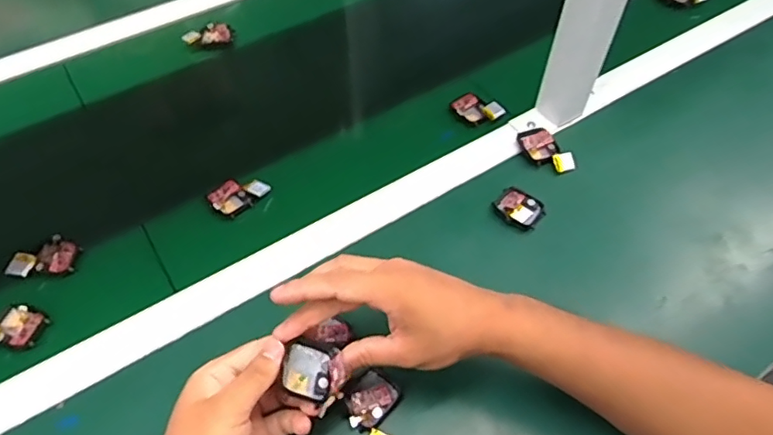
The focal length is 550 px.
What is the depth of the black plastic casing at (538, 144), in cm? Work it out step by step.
Endpoints: (529, 129), (546, 163)
Real span ≈ 4.1 cm
Span in the image = √((546 - 529)² + (163 - 129)²) = 38 px
Depth = focal length · real span / span in the image = 550 · 4.1 / 38 = 59.3 cm
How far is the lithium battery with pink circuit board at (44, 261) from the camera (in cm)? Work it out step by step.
Endpoints: (10, 259), (79, 253)
Real span ≈ 6.6 cm
Span in the image = √((79 - 10)² + (259 - 253)²) = 69 px
Depth = focal length · real span / span in the image = 550 · 6.6 / 69 = 52.6 cm
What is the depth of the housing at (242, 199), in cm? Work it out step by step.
Endpoints: (214, 210), (260, 180)
Real span ≈ 5.7 cm
Span in the image = √((260 - 214)² + (210 - 180)²) = 55 px
Depth = focal length · real span / span in the image = 550 · 5.7 / 55 = 57.0 cm
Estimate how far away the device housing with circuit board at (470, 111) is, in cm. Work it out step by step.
Endpoints: (457, 97), (482, 122)
Real span ≈ 4.1 cm
Span in the image = √((482 - 457)² + (122 - 97)²) = 35 px
Depth = focal length · real span / span in the image = 550 · 4.1 / 35 = 64.4 cm
